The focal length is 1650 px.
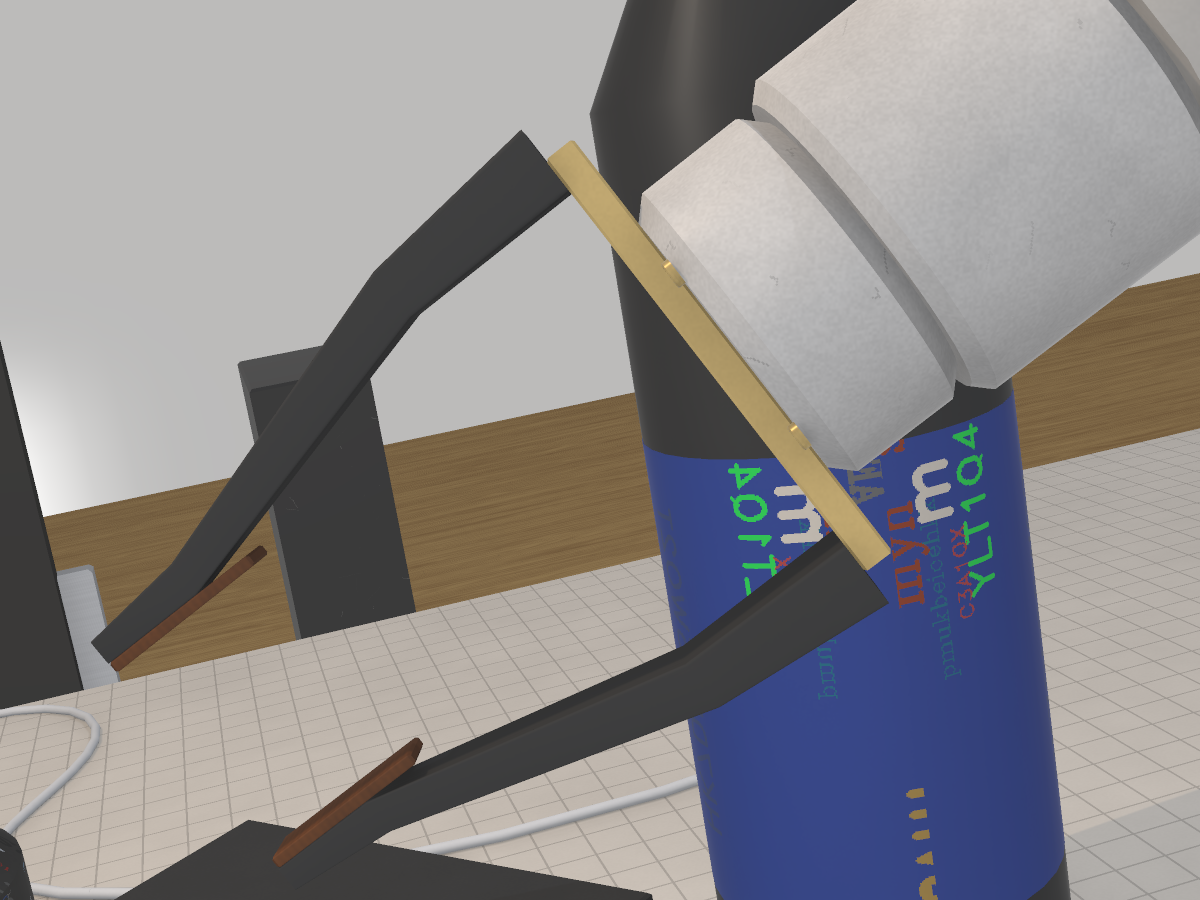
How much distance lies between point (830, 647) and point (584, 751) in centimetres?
8.6

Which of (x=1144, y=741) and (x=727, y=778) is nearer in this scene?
(x=727, y=778)

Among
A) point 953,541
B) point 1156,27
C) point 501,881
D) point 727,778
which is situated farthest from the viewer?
point 501,881

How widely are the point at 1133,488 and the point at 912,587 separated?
519mm

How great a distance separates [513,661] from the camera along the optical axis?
2.404ft

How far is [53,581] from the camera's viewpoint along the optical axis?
1738mm

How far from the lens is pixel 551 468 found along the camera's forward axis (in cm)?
412.6

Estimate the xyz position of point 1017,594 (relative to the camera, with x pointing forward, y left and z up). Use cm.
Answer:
(37.6, -9.5, -3.3)

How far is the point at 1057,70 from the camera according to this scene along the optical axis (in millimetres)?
253

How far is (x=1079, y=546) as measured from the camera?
0.760 metres

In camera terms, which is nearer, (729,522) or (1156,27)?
(1156,27)

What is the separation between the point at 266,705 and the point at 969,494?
445 mm

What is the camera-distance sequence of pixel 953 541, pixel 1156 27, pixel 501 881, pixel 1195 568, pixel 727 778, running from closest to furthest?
pixel 1156 27 → pixel 953 541 → pixel 727 778 → pixel 501 881 → pixel 1195 568

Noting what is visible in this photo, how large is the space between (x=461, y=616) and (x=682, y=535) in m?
0.446

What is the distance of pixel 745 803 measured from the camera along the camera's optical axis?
1.264 ft

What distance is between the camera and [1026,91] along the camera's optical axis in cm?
25.4

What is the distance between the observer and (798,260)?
26.1 centimetres

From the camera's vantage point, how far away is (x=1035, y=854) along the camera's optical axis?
1.263ft

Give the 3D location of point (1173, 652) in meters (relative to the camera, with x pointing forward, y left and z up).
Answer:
(0.619, -0.215, -0.076)

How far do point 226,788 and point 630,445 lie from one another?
141.98 inches

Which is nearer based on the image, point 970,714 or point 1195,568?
point 970,714

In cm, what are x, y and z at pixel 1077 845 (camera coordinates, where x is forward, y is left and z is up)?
(48.7, -14.1, -11.7)

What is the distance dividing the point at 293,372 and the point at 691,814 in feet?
5.320
